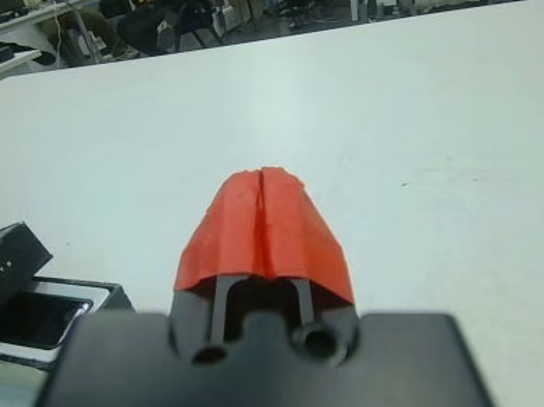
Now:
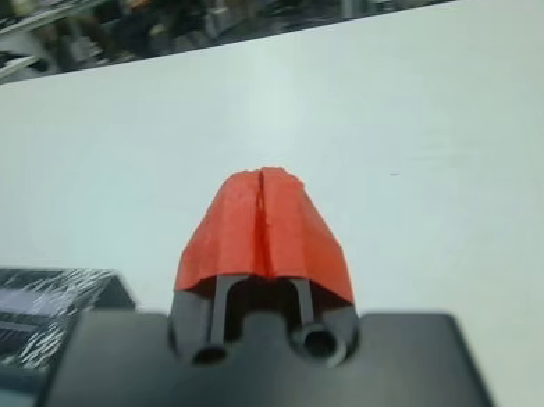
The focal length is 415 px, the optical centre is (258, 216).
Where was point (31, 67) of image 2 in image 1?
[35, 61]
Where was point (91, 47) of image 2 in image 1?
[95, 42]
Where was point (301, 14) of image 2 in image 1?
[308, 15]
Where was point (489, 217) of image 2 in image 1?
[494, 229]
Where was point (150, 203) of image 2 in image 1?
[154, 203]
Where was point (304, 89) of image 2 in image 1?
[310, 93]
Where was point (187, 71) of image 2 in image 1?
[192, 70]
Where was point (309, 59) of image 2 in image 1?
[316, 62]
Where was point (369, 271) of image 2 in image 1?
[373, 280]
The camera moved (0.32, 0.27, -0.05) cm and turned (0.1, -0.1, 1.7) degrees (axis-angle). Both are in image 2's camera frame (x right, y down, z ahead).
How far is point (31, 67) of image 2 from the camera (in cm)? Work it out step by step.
In image 1: (35, 61)
Lens distortion: small
Without the rotation = (35, 61) rotated by (-0.1, 0.1, -1.7) degrees = (32, 69)
Parallax in y = 69 − 67 = 2 px, too small to triangulate
Depth by eye ≈ 112.1 cm
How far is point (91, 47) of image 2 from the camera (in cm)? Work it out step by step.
In image 1: (95, 42)
Lens distortion: small
Without the rotation = (95, 42) rotated by (-0.1, 0.1, -1.7) degrees = (91, 48)
Parallax in y = 48 − 47 = 1 px, too small to triangulate
Depth by eye ≈ 289.4 cm
